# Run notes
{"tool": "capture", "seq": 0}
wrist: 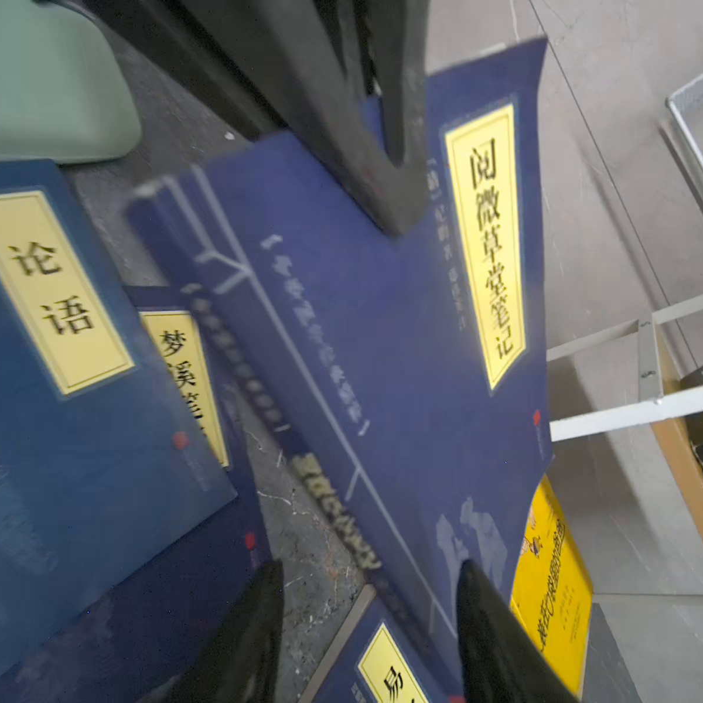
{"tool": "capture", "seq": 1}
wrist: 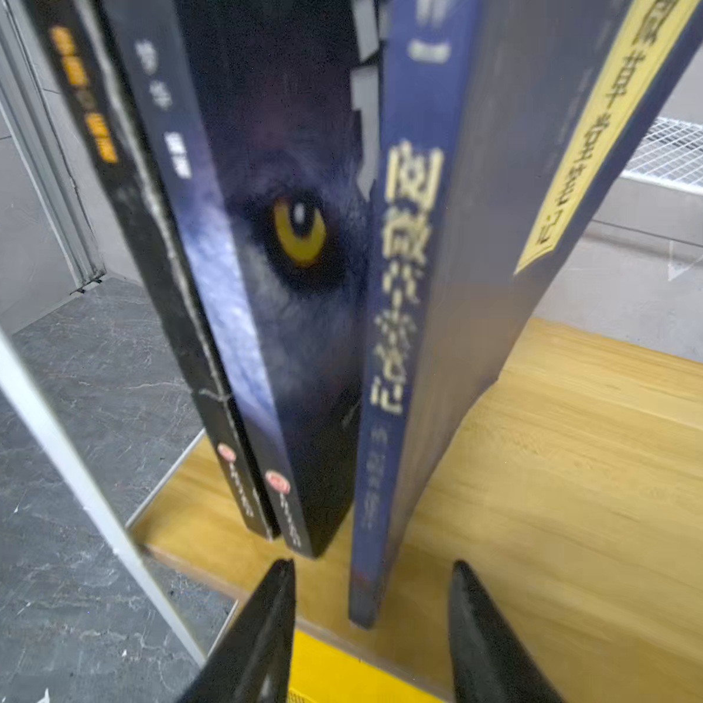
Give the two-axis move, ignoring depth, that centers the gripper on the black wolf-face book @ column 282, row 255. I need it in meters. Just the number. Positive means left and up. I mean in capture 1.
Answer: (0.017, 0.067)
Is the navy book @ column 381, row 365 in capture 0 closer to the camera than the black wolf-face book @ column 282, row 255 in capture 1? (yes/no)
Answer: No.
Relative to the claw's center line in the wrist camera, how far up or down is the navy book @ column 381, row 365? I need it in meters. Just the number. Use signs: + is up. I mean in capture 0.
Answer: 0.037
